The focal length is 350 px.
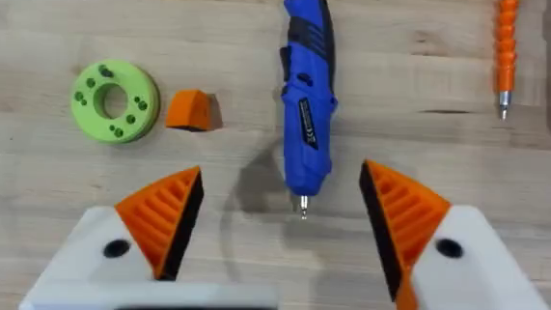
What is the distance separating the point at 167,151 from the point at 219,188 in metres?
0.071

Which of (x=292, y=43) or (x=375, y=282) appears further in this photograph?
(x=375, y=282)

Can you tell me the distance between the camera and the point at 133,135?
37.2 centimetres

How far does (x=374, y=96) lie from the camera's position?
0.382 metres

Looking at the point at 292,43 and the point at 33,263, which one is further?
the point at 33,263

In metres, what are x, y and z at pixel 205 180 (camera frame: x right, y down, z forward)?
(-0.078, 0.028, 0.388)

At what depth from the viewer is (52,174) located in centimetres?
39.3

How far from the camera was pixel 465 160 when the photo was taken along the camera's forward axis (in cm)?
38.0

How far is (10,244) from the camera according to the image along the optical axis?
39.7 centimetres

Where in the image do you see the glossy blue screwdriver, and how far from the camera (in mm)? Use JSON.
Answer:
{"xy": [307, 101], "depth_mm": 341}

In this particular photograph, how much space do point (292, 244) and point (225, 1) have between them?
276 mm

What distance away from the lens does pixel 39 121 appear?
392mm

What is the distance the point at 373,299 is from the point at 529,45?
319 millimetres

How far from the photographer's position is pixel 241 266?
0.389 m

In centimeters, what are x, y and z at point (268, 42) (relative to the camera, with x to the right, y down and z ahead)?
(-0.7, -12.2, 38.4)

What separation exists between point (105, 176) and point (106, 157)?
21 millimetres

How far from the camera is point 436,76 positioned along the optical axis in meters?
0.380
